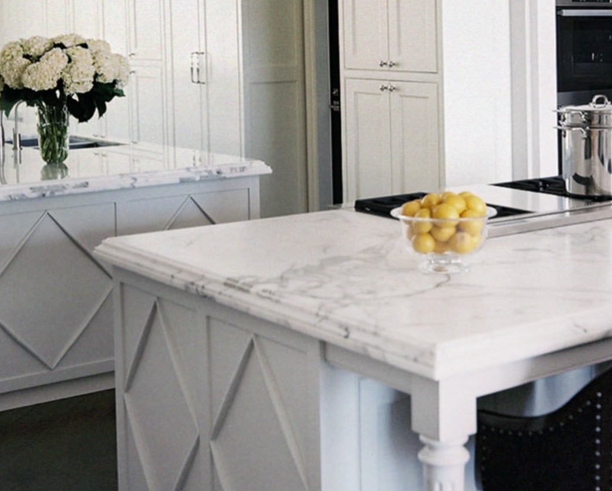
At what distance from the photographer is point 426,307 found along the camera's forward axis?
2390mm

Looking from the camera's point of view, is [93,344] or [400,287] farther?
[93,344]

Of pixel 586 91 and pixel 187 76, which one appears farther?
pixel 187 76

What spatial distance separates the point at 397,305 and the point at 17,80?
9.50ft

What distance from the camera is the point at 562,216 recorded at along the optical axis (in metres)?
3.26

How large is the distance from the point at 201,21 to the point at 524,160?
2160 mm

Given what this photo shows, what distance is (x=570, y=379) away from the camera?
292 cm

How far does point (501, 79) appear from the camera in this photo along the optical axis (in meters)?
5.30

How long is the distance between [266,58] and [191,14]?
0.57 metres

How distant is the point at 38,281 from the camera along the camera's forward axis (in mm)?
4603

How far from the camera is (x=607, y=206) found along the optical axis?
340 centimetres

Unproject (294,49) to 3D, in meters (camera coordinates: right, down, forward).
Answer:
(-0.06, -1.03, 6.56)

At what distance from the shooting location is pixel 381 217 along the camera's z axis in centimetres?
343

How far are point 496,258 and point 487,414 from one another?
543 millimetres

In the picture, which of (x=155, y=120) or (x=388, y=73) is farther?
(x=155, y=120)

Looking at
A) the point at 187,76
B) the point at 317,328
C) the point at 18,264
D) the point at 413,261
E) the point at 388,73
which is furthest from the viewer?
the point at 187,76

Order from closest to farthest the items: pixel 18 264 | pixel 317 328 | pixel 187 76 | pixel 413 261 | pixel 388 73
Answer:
pixel 317 328, pixel 413 261, pixel 18 264, pixel 388 73, pixel 187 76

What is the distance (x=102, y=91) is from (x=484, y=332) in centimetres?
310

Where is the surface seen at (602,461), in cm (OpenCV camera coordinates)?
(53, 39, 222)

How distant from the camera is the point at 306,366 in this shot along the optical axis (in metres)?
2.51

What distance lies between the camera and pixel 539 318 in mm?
2290

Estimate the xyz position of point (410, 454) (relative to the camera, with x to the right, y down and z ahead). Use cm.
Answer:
(23, 45, 270)

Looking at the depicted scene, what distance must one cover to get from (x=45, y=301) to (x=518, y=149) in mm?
2079
